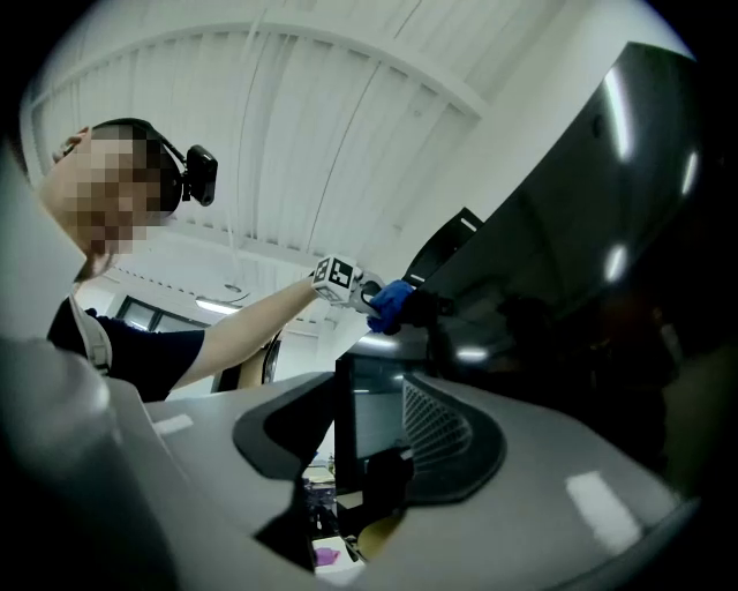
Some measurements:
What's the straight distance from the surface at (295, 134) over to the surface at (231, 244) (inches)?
That's roughly 42.7 in.
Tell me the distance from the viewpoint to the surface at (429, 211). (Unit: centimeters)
Roughly 117.3 cm from the viewpoint.
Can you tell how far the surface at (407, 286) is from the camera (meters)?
Estimated at 0.388 m.
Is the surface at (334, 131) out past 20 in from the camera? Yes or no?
yes
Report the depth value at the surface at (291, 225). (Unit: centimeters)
150.1 cm, roughly.
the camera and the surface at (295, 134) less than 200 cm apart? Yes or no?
yes
